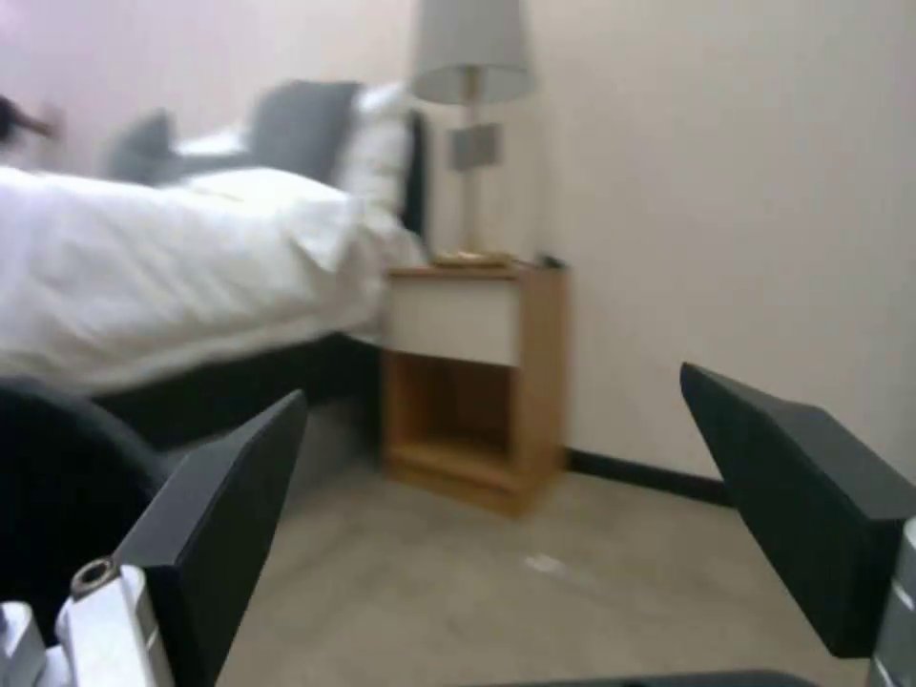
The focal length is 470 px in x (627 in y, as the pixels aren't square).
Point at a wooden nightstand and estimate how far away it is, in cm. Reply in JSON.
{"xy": [475, 337], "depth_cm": 109.8}
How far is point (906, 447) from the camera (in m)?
0.95
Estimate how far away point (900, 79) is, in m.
0.91
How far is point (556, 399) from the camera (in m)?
1.25
